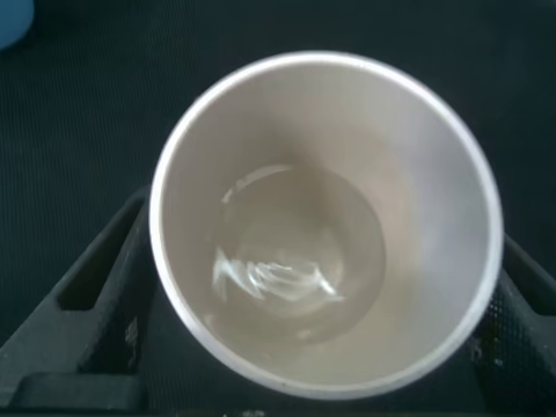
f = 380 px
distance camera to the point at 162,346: 166 mm
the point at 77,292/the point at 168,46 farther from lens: the point at 168,46
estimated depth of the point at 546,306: 80 mm
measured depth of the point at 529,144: 212 mm
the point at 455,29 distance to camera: 231 mm
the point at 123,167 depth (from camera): 189 mm
